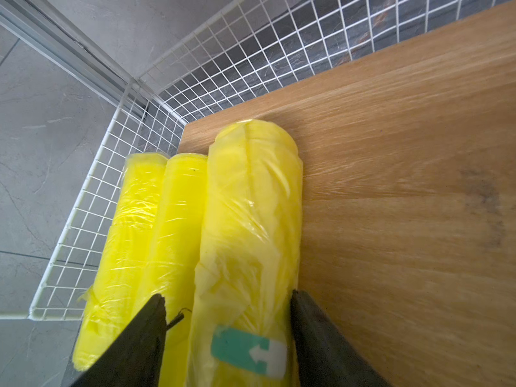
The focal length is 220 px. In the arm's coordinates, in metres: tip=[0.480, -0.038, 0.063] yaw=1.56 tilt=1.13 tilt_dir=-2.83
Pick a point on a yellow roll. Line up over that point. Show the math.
Yellow roll: pixel (111, 294)
Spot straight below the gripper: (228, 307)
Gap right in the image ≈ -0.080 m
Gap up in the image ≈ 0.009 m
Image right, in the arm's axes = (cos(yaw), sin(yaw)) = (cos(1.56), sin(1.56)) = (0.011, 1.000)
Image up, in the arm's axes = (-sin(yaw), cos(yaw)) = (-1.000, 0.011)
Move = gap right × image right + gap up × image up = -0.080 × (0.011, 1.000) + 0.009 × (-1.000, 0.011) = (-0.010, -0.080) m
New position = tip + move = (0.480, -0.038) + (-0.010, -0.080) = (0.470, -0.118) m
Distance to move = √((-0.010)² + (-0.080)²) = 0.081 m
Lined up already (within 0.02 m)? 0.081 ≥ 0.02, so no
